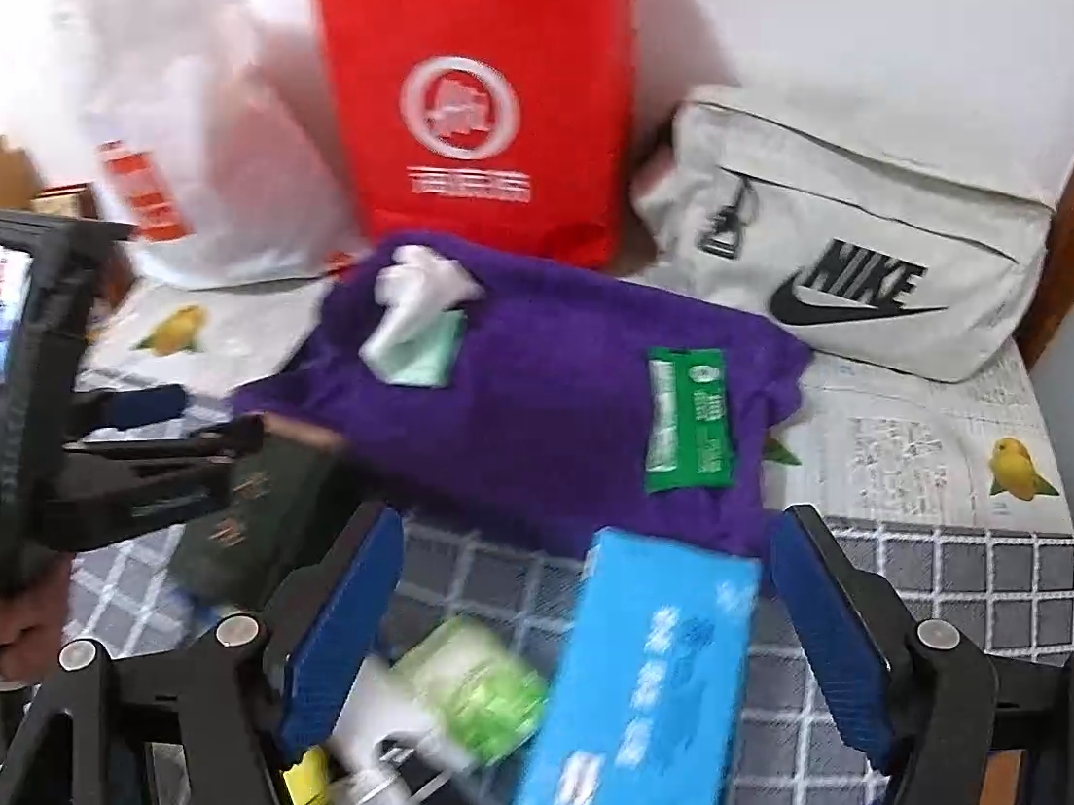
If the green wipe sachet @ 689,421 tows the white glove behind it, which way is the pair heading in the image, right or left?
right
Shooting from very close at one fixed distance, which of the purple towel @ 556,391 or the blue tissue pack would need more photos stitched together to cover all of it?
the purple towel
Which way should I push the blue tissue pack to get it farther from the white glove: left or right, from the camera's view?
right
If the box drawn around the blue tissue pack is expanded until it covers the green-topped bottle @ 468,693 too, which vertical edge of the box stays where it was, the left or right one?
right
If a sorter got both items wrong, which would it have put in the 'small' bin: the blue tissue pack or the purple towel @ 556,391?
the purple towel
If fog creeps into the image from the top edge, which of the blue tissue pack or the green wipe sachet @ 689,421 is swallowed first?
the green wipe sachet
